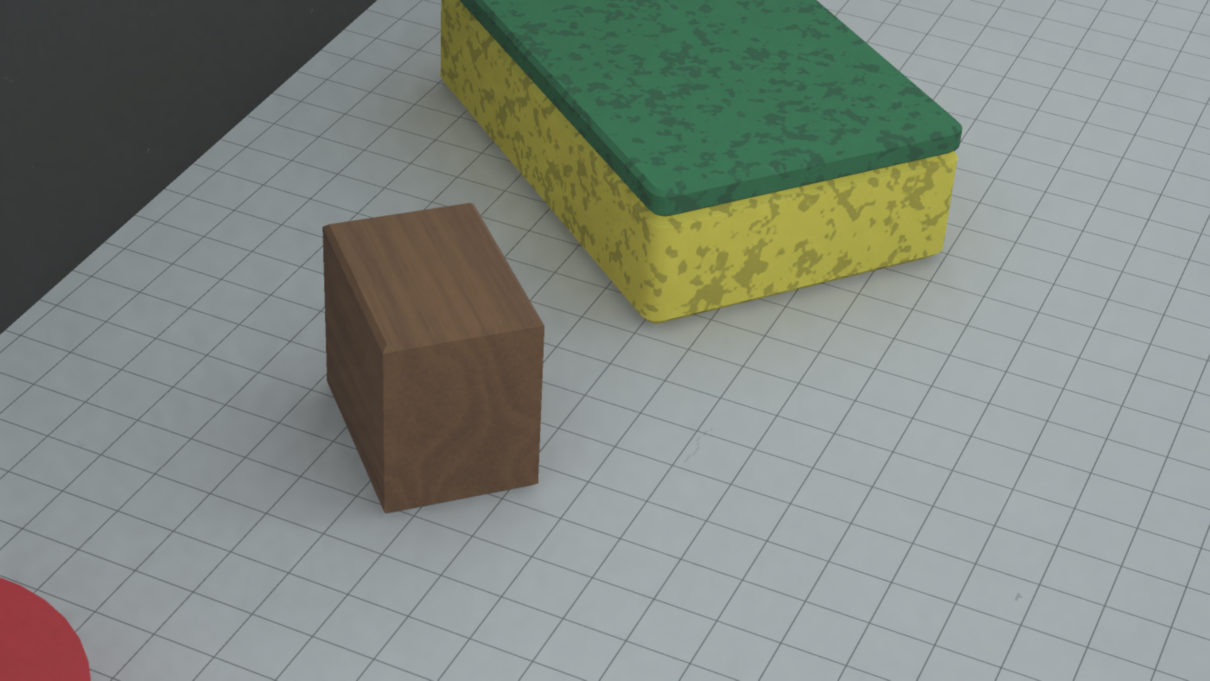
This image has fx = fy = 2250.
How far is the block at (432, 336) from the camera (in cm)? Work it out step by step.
Real span ≈ 5.4 cm
Opposite edges: (414, 211), (457, 499)
Apparent span = √((457 − 414)² + (499 − 211)²) = 291 px
Distance from the camera = focal length × real span ÷ apparent span = 2250 × 5.4 ÷ 291 = 41.8 cm
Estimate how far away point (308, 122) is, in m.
0.514
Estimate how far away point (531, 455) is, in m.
0.407
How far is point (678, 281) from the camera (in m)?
0.449
